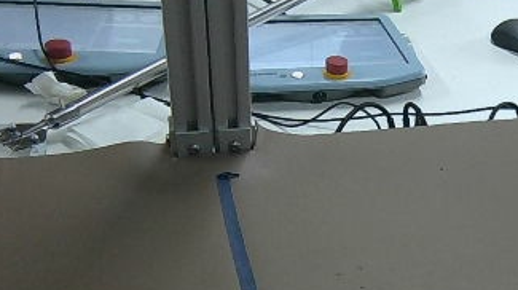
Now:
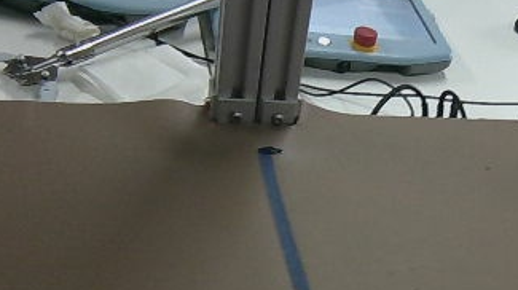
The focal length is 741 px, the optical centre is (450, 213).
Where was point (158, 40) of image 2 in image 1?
[143, 94]
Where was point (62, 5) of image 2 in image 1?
[50, 74]
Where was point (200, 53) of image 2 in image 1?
hidden
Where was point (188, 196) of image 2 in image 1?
[147, 226]
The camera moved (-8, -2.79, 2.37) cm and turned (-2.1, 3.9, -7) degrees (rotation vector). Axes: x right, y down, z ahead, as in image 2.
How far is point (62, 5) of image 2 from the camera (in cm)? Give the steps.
In image 1: (50, 74)
Lens distortion: small
Corrected for the turn = (50, 74) rotated by (2.1, -3.9, 7) degrees = (1, -14)
Shift in x = 1 − 62 = -61 px
Pixels from centre = 1 − 450 = -449 px
Depth = (focal length × move right − pixels from centre × move ahead) / shift = (741 × (-8) − (-449) × 2.37) / (-61) = (-5928 − (-1064.13)) / (-61) = -4863.87 / (-61) = 79.7 cm
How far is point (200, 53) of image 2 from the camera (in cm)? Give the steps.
In image 1: hidden, so can't triangulate
Estimated depth ≈ 85.2 cm
